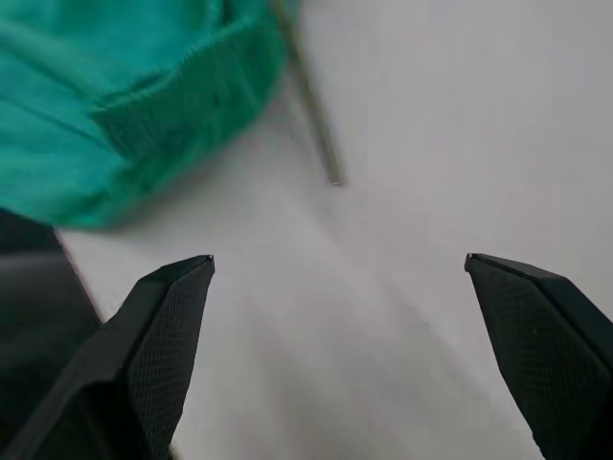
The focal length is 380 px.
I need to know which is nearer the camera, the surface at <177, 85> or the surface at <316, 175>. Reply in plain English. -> Between the surface at <177, 85> and the surface at <316, 175>, the one more in the foreground is the surface at <177, 85>.
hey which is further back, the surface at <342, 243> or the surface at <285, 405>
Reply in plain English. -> Of the surface at <342, 243> and the surface at <285, 405>, the more remote from the camera is the surface at <342, 243>.
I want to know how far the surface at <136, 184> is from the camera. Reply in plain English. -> The distance between the lens and the surface at <136, 184> is 0.167 metres.
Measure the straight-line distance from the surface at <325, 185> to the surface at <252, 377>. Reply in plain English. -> Measured in 3D, the distance from the surface at <325, 185> to the surface at <252, 377> is 0.092 metres.
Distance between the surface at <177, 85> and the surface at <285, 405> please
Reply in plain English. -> A string stretched from the surface at <177, 85> to the surface at <285, 405> would measure 0.136 metres.
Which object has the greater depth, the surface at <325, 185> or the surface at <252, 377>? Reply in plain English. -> Of the surface at <325, 185> and the surface at <252, 377>, the more distant from the viewpoint is the surface at <325, 185>.
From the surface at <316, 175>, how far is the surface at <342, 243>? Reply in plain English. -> Going straight from the surface at <316, 175> to the surface at <342, 243> covers 0.035 metres.
